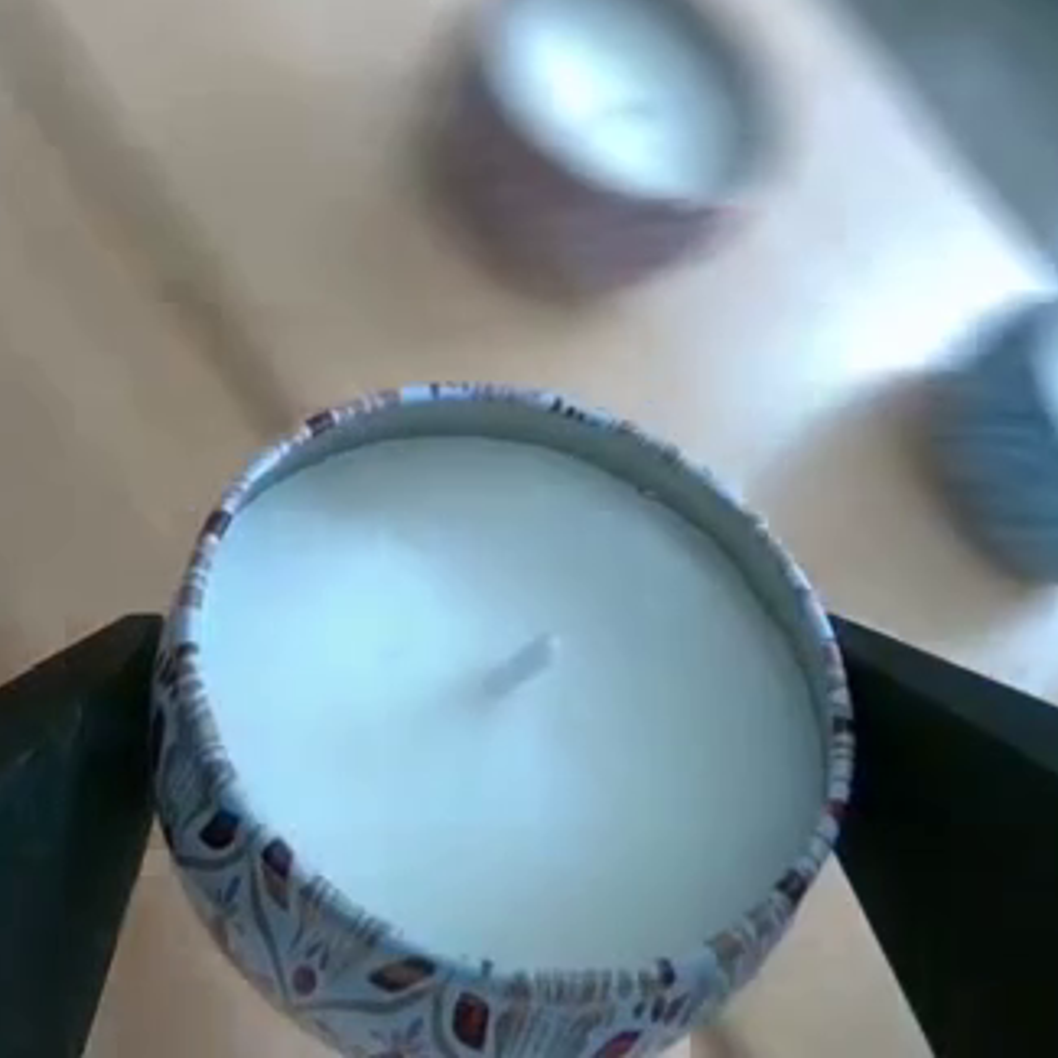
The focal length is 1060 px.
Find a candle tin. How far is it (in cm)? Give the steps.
Location: (506, 704)
Endpoints: (157, 722), (848, 722)
Size in pixels = 848 - 157 = 691 px
Actual size ~ 5.7 cm
Depth = focal length * actual size / size in pixels = 1060 * 5.7 / 691 = 8.7 cm
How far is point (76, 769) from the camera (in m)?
0.080
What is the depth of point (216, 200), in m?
0.186
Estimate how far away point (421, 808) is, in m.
0.085
